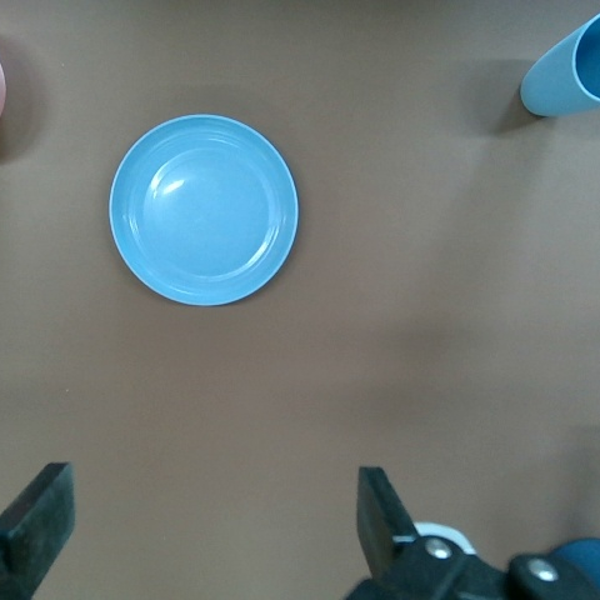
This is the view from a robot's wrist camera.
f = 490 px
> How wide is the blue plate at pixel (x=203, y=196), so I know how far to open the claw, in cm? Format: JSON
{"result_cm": 19.9}
